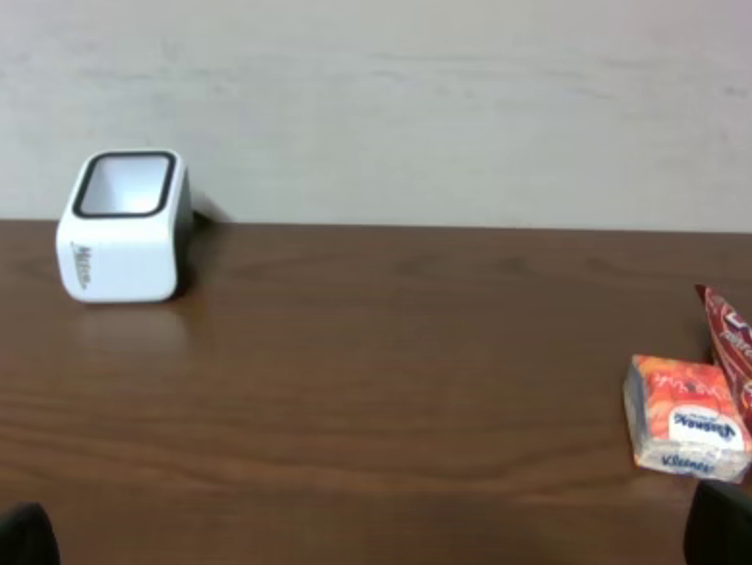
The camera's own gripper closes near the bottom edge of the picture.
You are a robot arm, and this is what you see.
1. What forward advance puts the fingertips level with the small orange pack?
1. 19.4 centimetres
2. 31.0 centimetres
1
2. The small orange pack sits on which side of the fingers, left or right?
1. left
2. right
2
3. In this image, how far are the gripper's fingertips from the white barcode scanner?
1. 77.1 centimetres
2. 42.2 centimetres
2
